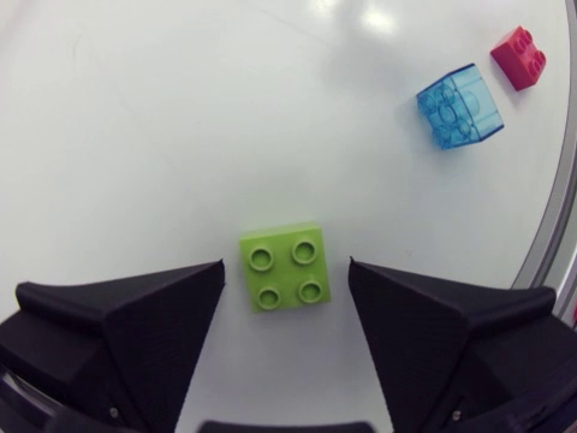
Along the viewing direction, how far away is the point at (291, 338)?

12.7 cm

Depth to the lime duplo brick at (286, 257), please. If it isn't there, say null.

10.2 cm

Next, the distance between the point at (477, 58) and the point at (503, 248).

11.6 cm

